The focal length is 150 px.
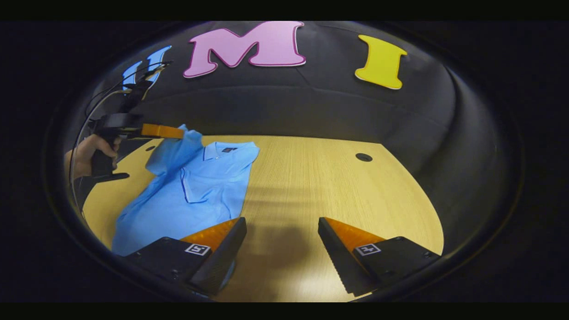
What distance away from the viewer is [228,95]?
435 mm

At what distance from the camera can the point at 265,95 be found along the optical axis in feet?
1.436

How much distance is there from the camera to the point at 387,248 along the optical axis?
59 mm

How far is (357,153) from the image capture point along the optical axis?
1.574 feet

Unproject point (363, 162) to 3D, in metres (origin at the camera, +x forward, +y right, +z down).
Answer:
(0.429, 0.257, 0.010)

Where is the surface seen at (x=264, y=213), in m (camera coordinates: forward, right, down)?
(0.257, -0.037, 0.113)

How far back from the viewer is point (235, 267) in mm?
149

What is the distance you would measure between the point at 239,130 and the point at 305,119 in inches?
10.11

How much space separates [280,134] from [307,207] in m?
0.366

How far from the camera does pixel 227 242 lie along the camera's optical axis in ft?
0.289

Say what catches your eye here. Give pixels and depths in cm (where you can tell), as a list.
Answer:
- sleeve [182,140]
- black booth wall [309,108]: 47.2 cm
- light-blue polo shirt [194,191]: 27.1 cm
- wooden table [309,186]: 33.0 cm
- tabletop [363,157]: 46.1 cm

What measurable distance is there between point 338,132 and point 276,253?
0.509 meters

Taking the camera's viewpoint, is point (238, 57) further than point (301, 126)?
No

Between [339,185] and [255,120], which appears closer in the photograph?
[339,185]

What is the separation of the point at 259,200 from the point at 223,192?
80mm

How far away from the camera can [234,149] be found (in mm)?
450

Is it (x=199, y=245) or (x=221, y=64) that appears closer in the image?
(x=199, y=245)

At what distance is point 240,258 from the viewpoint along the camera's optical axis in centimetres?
16.7
